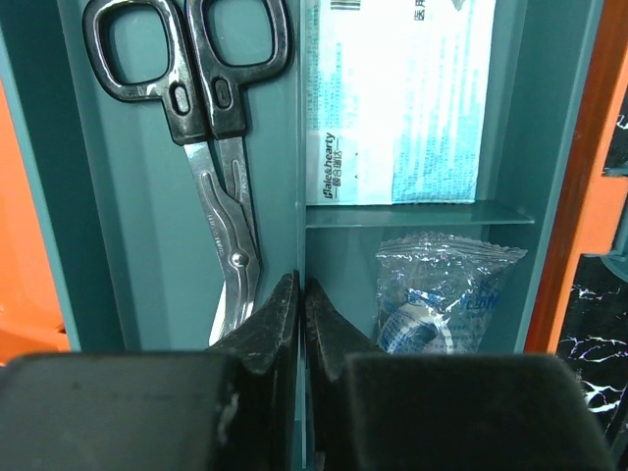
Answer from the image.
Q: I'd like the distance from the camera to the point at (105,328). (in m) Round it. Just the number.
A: 0.15
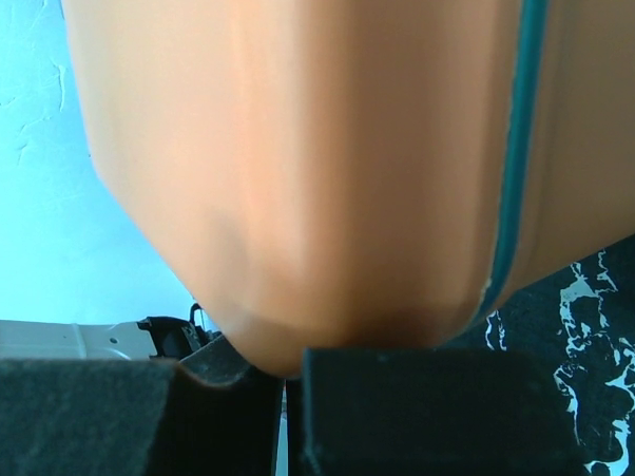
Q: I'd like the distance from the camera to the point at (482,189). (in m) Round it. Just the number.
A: 0.07
